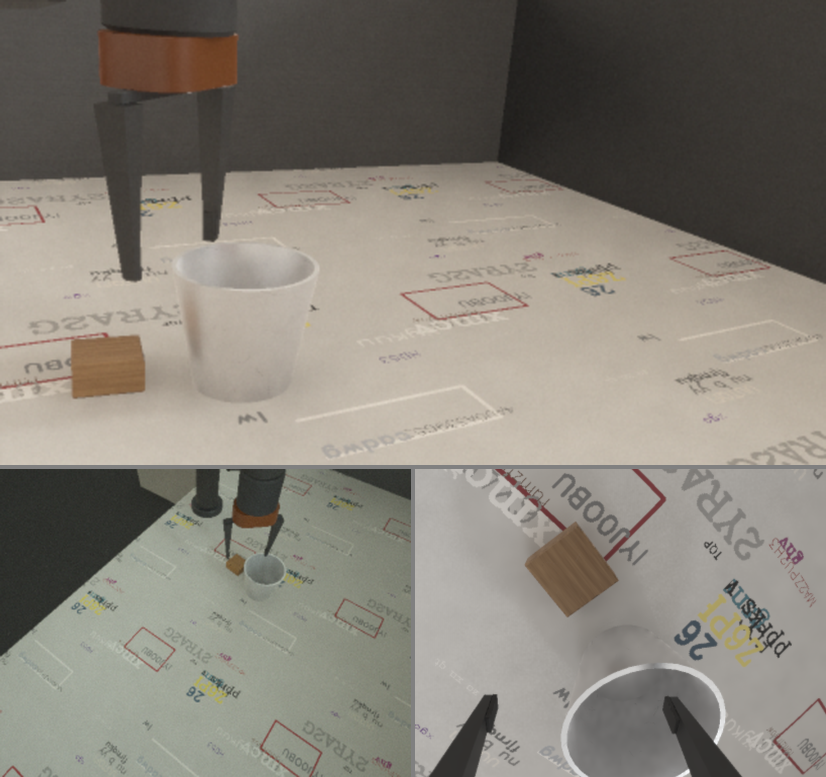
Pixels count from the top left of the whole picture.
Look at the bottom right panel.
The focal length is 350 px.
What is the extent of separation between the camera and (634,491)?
208 mm

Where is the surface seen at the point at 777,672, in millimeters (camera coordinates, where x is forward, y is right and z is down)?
(280, 135, 43)

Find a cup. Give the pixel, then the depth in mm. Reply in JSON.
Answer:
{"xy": [630, 710], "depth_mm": 251}

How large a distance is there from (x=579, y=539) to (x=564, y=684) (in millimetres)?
111

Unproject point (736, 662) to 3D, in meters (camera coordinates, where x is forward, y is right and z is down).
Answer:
(0.268, 0.092, 0.032)

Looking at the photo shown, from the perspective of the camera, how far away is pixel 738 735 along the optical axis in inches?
11.84

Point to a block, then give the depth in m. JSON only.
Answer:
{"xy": [571, 569], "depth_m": 0.198}

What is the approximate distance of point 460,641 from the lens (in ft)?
0.747

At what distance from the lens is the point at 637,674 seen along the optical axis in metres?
0.253

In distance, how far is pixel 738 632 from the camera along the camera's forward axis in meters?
0.258

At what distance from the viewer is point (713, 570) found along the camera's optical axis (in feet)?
0.775

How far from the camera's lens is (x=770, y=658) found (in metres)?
0.273

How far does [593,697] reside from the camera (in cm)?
24.6
